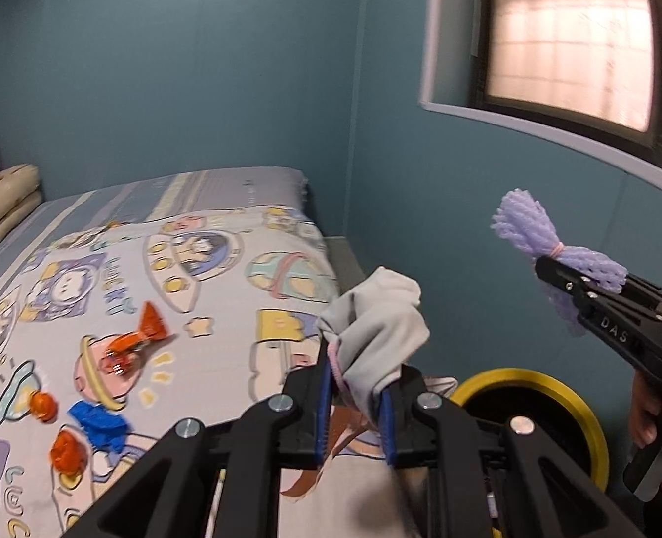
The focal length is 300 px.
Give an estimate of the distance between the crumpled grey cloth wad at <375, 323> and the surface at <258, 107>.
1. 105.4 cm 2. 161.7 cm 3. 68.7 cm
2
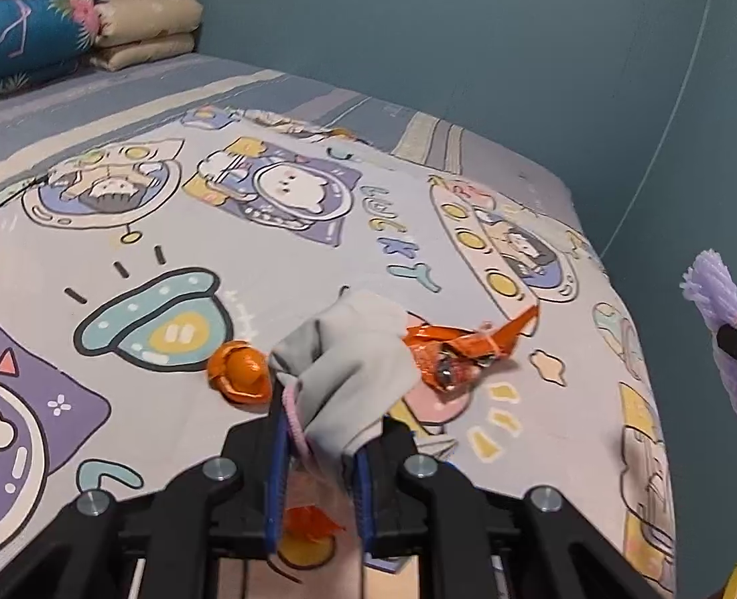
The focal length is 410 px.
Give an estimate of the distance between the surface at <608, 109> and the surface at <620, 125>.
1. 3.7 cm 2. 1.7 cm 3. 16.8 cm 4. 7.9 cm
4
